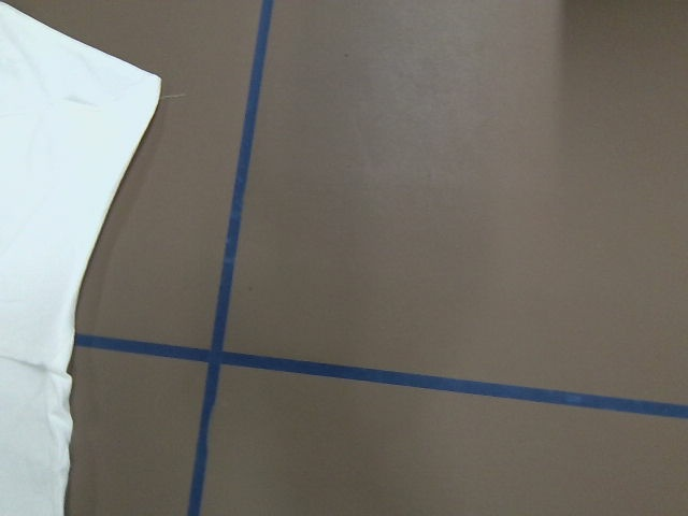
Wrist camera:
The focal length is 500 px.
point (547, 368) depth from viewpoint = 38.3 cm
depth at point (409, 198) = 40.6 cm
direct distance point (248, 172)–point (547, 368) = 28.6 cm
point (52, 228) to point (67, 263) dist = 3.7 cm
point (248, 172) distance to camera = 41.7 cm
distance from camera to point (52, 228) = 41.8 cm
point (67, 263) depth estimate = 40.7 cm
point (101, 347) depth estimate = 40.4 cm
